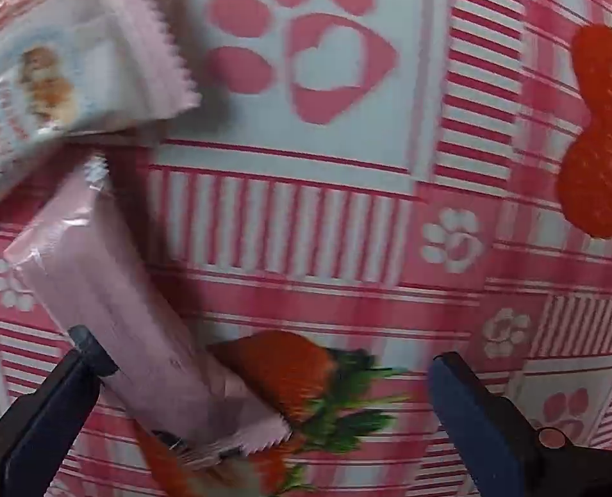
Range to pixel (x=569, y=93)?
3.5 inches

Does the camera see pixel (x=107, y=219) from a shorter distance than pixel (x=559, y=203)? Reply YES or NO.
YES

I'd like to know the distance between pixel (x=559, y=203) and pixel (x=107, y=219).
4.6 inches

what is distance of pixel (x=127, y=387) to the camera
3.4 inches

What's the depth of pixel (x=395, y=118) in this frame?
3.4 inches

how about pixel (x=47, y=448), is it farther than 2 inches from the camera
Reply YES or NO.
YES

Quick one: depth of pixel (x=154, y=200)?
3.4 inches

